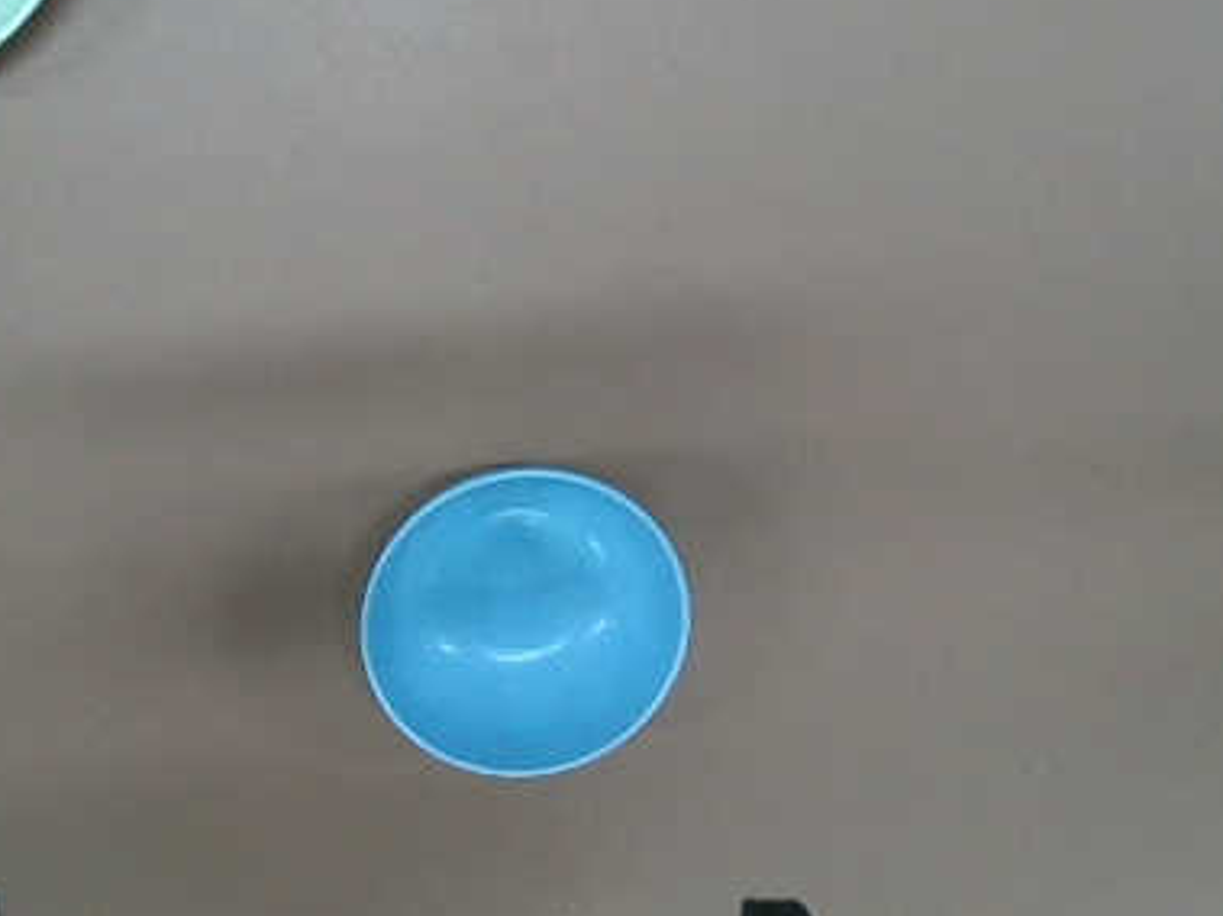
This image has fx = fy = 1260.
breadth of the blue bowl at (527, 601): 0.136 m.
